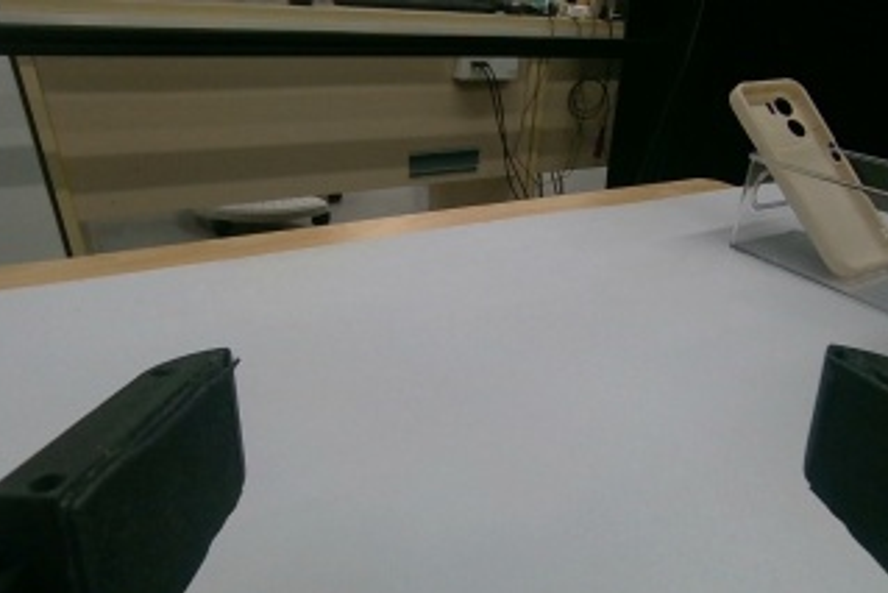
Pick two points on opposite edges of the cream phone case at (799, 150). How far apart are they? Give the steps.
Physical span ≈ 17.0 cm
Opposite edges: (758, 82), (872, 271)
Span in pixels = √((872 − 758)² + (271 − 82)²) = 221 px
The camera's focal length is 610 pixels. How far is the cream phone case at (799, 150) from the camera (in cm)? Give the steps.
Distance = focal length × physical span / span in pixels = 610 × 17.0 / 221 = 46.9 cm
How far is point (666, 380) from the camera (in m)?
0.309
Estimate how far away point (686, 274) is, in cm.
43.2
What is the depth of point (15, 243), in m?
1.215
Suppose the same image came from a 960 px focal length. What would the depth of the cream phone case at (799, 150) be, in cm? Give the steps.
Distance = focal length × physical span / span in pixels = 960 × 17.0 / 221 = 73.8 cm
